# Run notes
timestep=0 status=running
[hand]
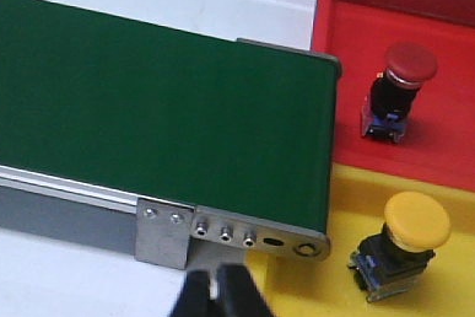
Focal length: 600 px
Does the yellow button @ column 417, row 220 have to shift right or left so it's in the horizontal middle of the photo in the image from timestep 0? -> left
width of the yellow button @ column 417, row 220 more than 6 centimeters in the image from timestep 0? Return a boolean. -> false
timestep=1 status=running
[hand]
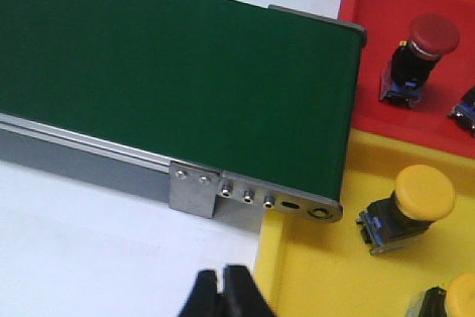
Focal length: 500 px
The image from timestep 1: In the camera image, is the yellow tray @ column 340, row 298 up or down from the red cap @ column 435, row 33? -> down
